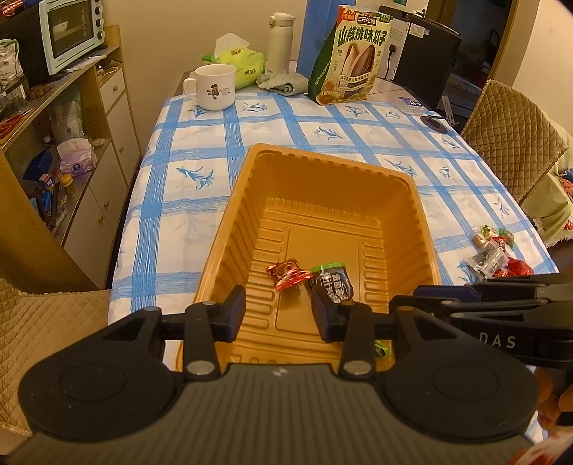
Please report the distance between the lens and the red-wrapped candy @ x=288, y=276. [m] Tell me briefly.
Maybe 0.258 metres.

Is the spot at pixel x=338, y=60 further back in the scene than the blue-checked tablecloth @ x=186, y=222?
yep

what depth is the spot at pixel x=284, y=212 at
[m] Answer in a sentence.
The camera is 0.336 metres from the spot at pixel x=284, y=212.

So which is further, the spot at pixel x=304, y=125 or the spot at pixel x=366, y=262? Answer in a sentence.
That would be the spot at pixel x=304, y=125.

Find which of the spot at pixel x=273, y=217 and the spot at pixel x=156, y=148 lies farther from the camera. Answer in a sentence.
The spot at pixel x=156, y=148 is the more distant one.

